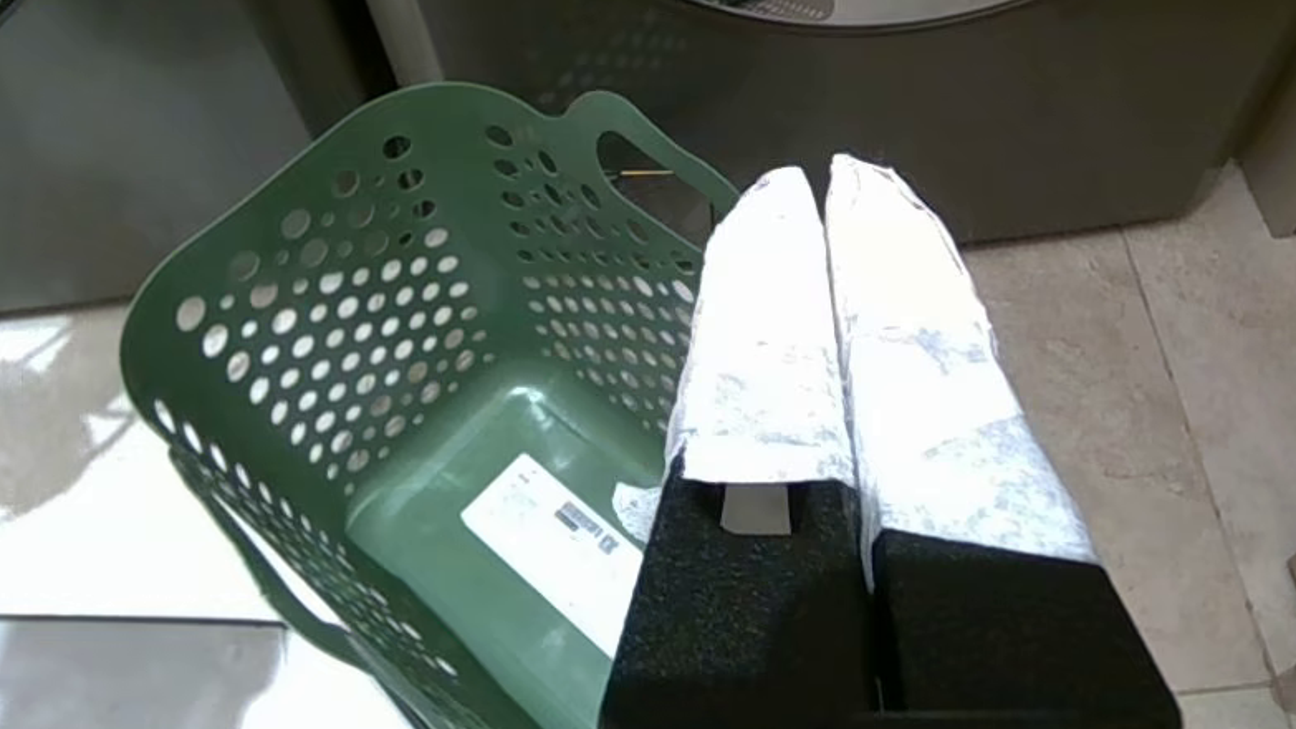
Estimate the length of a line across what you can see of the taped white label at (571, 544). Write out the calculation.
Actual span ≈ 6.9 cm
Edge pixels: (533, 587), (598, 514)
Span in the image = sqrt((598 - 533)^2 + (587 - 514)^2) = 98 px
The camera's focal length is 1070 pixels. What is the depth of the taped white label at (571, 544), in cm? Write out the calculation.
Distance from the camera = focal length * actual span / span in the image = 1070 * 6.9 / 98 = 75.3 cm
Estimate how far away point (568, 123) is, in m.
0.613
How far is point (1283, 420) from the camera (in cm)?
83.1
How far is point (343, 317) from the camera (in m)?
0.699
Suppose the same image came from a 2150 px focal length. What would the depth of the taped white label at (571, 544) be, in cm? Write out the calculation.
Distance from the camera = focal length * actual span / span in the image = 2150 * 6.9 / 98 = 151.4 cm
